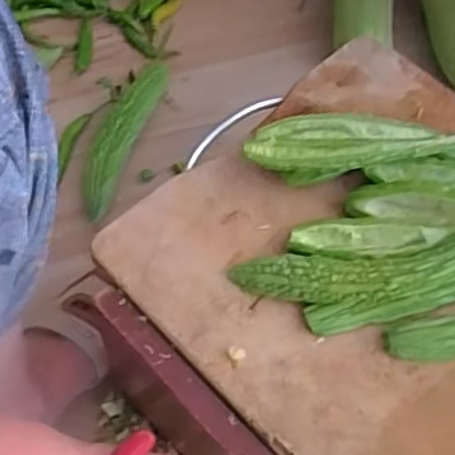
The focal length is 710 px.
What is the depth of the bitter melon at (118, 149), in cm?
82.4
